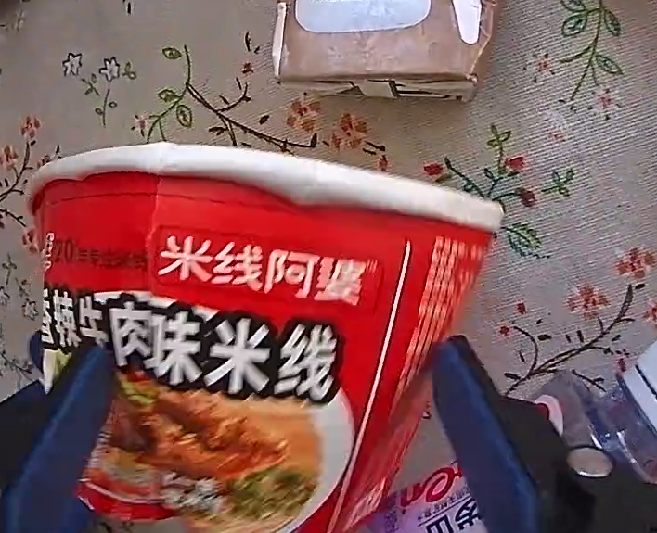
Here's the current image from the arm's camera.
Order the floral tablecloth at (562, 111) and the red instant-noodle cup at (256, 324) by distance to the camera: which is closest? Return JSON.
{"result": "red instant-noodle cup"}
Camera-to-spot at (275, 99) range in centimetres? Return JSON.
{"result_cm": 16.8}
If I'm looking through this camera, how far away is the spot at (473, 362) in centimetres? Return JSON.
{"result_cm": 10.8}
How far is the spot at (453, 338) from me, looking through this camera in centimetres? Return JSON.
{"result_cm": 11.7}
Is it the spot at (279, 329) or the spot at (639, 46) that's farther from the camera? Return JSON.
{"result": "spot at (639, 46)"}
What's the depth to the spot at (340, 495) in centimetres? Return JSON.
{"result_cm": 11.9}
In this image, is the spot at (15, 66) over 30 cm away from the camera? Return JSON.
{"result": false}
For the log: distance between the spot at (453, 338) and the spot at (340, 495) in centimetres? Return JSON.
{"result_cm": 4.2}
